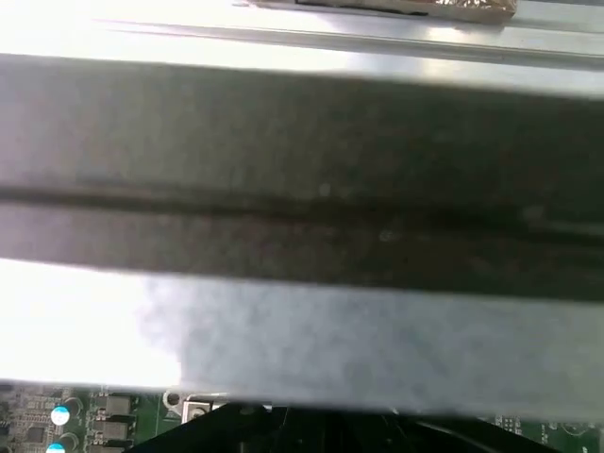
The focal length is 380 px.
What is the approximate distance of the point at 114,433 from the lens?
0.158 metres

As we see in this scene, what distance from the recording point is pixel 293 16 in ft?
0.676

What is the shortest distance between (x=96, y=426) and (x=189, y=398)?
0.042m

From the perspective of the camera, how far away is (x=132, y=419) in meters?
0.161

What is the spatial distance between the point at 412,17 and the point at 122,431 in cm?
25.2

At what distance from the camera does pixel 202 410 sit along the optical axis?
16.0 cm

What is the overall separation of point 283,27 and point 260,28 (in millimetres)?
13

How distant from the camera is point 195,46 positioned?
0.207 metres

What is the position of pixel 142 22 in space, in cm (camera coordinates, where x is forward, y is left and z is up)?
(22.3, 9.5, 12.5)

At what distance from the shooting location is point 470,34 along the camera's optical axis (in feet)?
0.678

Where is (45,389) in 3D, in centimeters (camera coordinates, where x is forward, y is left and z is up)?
(16.3, 11.2, -7.0)

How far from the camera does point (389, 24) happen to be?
0.206 meters

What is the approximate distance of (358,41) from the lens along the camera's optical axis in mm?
207

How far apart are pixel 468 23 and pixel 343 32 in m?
0.070

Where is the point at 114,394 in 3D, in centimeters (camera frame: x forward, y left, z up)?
(16.1, 8.0, -7.1)

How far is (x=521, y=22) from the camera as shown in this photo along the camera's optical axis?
0.207 m
